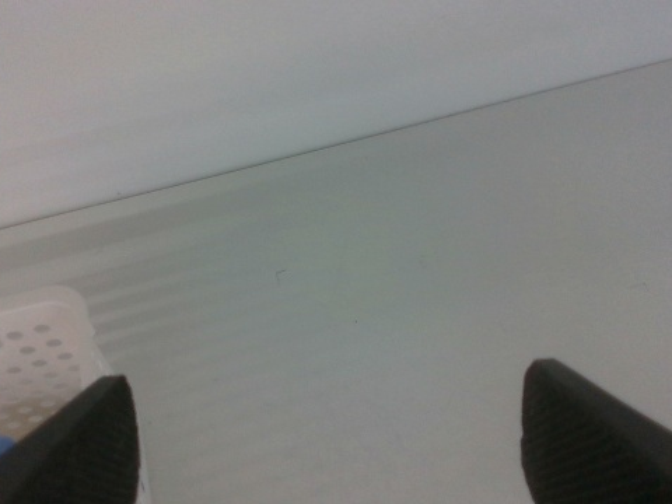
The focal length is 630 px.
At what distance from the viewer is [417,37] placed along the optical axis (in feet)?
1.676

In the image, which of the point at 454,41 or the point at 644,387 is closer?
the point at 644,387

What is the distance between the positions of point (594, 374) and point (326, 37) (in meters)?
0.315

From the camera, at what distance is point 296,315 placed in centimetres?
49.7

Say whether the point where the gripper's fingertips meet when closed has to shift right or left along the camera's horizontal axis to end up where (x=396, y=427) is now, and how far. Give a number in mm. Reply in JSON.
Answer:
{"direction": "right", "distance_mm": 42}

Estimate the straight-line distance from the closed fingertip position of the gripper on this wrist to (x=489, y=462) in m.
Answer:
0.338

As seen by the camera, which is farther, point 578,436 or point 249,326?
point 249,326

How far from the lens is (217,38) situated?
1.505 feet

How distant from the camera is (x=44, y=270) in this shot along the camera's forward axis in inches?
21.08

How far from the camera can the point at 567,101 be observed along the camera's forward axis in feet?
2.013

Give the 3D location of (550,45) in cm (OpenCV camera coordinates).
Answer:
(18.7, -18.0, 56.3)

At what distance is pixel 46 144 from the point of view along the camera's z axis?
1.628 feet

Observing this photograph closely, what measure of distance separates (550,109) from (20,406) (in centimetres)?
51.2

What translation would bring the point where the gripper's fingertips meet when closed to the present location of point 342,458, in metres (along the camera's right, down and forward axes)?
(0.004, 0.109, 0.311)

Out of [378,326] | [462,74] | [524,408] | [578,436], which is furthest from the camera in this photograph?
[462,74]

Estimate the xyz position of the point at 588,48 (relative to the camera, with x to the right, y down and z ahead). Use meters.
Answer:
(0.226, -0.183, 0.580)

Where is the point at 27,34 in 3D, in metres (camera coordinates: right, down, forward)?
(-0.205, -0.145, 0.417)

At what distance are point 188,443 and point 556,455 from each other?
1.242ft

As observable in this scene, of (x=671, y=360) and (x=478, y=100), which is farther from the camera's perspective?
(x=478, y=100)

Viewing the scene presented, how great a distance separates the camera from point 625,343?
0.467 metres

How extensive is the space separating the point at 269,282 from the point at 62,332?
7.58 inches

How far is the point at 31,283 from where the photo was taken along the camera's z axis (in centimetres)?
52.8

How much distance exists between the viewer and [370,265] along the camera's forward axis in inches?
20.49

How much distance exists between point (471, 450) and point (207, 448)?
0.179 metres

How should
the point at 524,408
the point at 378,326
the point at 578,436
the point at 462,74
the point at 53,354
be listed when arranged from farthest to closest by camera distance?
1. the point at 462,74
2. the point at 378,326
3. the point at 53,354
4. the point at 524,408
5. the point at 578,436

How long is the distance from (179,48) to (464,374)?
31.3 centimetres

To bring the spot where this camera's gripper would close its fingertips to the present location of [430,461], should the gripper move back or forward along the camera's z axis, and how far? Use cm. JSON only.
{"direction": "forward", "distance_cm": 30.6}
